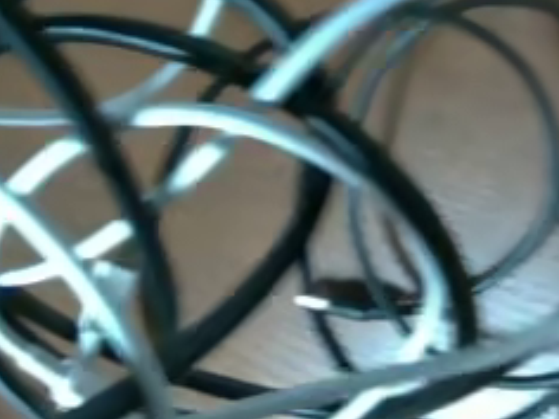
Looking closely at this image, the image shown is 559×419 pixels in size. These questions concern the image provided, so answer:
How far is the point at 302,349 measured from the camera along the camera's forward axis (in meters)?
0.312

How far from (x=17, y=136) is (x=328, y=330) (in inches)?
7.53

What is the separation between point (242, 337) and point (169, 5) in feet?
0.473

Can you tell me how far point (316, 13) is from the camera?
297mm

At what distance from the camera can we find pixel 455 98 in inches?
10.70

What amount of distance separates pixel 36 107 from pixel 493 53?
0.722 feet

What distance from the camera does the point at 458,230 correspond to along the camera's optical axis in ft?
0.901

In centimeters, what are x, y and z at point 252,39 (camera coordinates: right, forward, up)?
(-1.1, 31.2, 6.8)

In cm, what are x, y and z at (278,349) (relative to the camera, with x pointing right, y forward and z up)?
(-0.1, 31.8, -5.8)

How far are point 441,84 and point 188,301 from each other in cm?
14.5

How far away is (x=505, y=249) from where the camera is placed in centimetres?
26.7

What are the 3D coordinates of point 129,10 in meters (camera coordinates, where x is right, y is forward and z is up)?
(-0.066, 0.343, 0.087)

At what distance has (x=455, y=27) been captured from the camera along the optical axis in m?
0.270

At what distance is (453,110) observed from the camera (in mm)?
273

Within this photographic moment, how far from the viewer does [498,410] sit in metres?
0.272

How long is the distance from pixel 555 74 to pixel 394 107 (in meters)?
0.057

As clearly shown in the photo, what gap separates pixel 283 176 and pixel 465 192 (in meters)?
0.074

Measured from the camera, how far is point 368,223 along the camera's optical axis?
293mm
